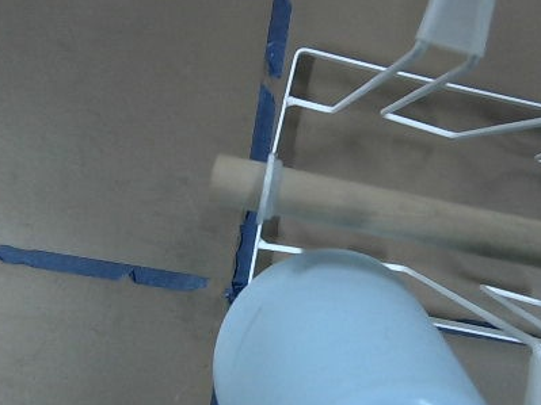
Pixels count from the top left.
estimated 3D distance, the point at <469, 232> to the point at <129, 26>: 23.4 centimetres.
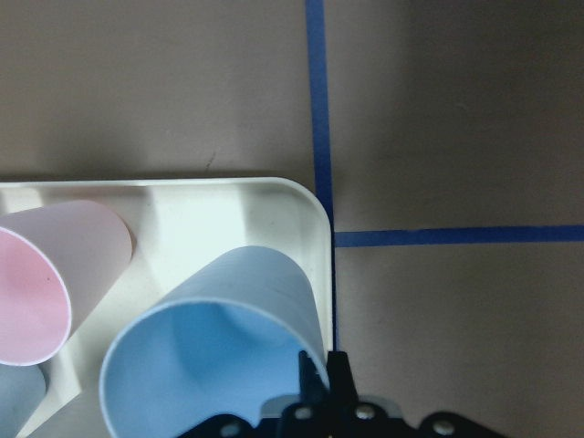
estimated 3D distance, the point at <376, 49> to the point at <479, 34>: 5.4 centimetres.
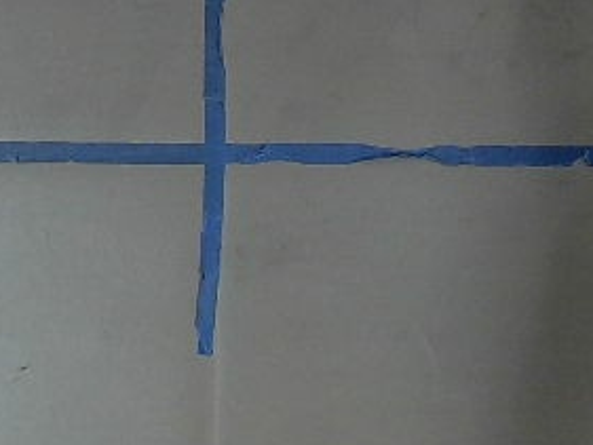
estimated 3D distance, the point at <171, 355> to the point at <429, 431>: 13.9 centimetres.
